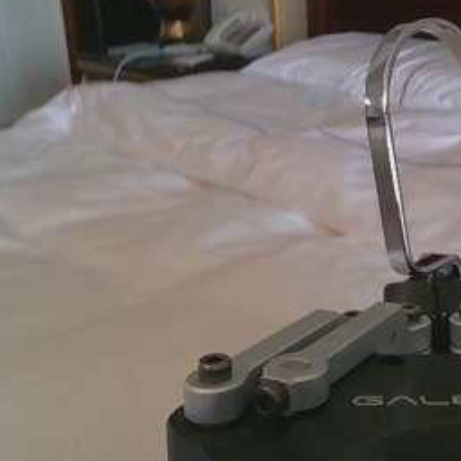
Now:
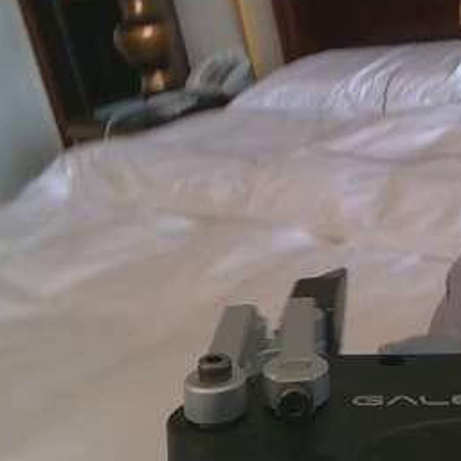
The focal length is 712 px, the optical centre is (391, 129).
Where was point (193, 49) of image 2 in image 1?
[218, 5]
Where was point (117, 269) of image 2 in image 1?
[107, 219]
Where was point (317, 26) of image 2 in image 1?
[348, 4]
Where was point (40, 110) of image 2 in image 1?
[54, 39]
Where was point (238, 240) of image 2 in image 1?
[235, 213]
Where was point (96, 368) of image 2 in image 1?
[69, 322]
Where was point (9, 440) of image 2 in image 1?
out of view
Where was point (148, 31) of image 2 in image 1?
out of view
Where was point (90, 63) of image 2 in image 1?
out of view
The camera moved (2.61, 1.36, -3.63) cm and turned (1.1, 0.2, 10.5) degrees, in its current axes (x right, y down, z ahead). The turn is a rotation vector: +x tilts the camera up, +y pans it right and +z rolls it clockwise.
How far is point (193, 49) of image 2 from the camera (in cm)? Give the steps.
In image 1: (218, 5)
Lens distortion: small
With the camera's turn undone = (218, 5) rotated by (-1.1, -0.2, -10.5) degrees = (197, 53)
Parallax in x = 197 − 193 = 4 px, too small to triangulate
Depth by eye ≈ 282.0 cm
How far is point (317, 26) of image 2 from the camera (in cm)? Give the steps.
In image 1: (348, 4)
Lens distortion: small
With the camera's turn undone = (348, 4) rotated by (-1.1, -0.2, -10.5) degrees = (325, 28)
Parallax in x = 325 − 317 = 8 px, too small to triangulate
Depth by eye ≈ 233.3 cm
